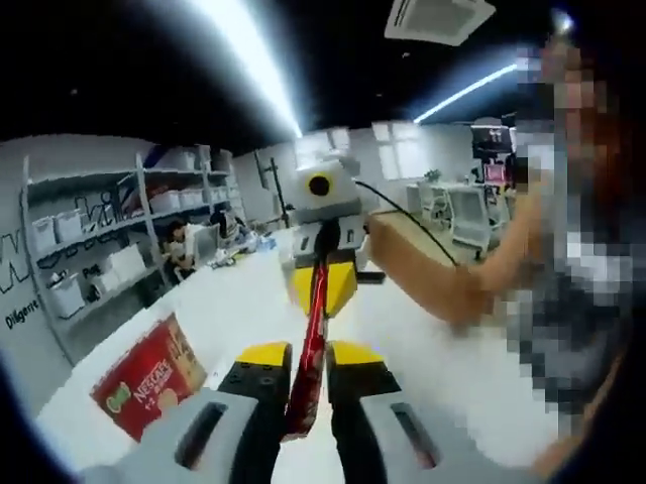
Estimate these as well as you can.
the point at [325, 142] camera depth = 4.77 meters
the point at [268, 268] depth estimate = 0.99 meters
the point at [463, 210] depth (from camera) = 1.56 meters
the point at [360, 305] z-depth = 0.56 meters
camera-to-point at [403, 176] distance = 4.72 meters
